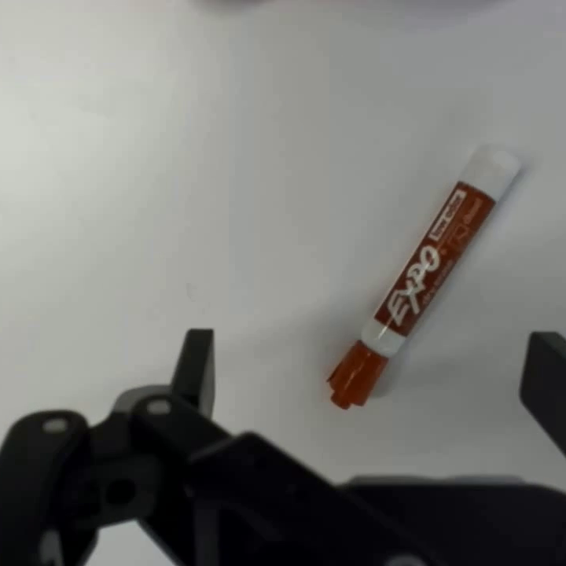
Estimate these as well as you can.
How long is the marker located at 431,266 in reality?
126 mm
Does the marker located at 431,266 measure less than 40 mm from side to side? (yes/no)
Yes
